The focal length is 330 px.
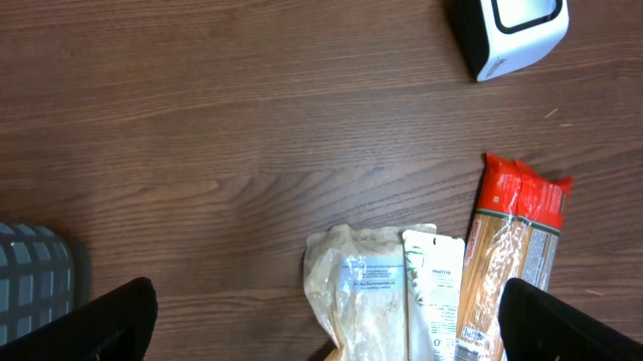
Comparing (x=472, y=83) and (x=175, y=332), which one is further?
(x=472, y=83)

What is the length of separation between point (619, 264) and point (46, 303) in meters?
0.575

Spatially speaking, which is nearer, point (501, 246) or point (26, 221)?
point (501, 246)

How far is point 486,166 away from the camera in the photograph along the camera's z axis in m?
0.364

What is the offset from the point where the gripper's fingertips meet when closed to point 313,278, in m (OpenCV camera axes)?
(-0.008, 0.063, 0.232)

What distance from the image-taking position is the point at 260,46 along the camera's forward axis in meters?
0.387

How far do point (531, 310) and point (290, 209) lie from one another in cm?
30.1

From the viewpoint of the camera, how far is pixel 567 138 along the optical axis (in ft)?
1.234

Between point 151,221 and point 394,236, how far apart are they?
0.270m

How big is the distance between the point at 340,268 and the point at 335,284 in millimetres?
16

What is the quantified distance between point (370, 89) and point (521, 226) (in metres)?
0.218

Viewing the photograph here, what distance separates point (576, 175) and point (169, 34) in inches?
19.87

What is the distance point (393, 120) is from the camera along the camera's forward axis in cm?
37.7

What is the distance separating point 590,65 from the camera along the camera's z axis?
388 millimetres

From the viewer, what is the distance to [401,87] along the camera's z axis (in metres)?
0.382

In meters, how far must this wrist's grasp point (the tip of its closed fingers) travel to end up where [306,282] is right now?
0.244

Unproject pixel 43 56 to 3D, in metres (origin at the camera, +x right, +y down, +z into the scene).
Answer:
(-0.332, -0.149, 0.383)

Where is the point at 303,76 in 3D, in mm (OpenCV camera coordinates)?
(-23, -123, 382)

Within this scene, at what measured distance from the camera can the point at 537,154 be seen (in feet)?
1.225

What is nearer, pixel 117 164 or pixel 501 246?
pixel 501 246

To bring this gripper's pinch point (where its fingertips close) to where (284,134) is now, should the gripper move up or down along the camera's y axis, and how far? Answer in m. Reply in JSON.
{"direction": "up", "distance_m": 0.087}

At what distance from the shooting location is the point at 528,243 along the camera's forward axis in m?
0.326

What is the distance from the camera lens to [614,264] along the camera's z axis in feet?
1.178

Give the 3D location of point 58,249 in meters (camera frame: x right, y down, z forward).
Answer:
(-0.254, 0.065, 0.310)

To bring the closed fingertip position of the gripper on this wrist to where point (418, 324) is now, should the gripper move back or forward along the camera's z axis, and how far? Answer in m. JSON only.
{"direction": "forward", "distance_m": 0.219}
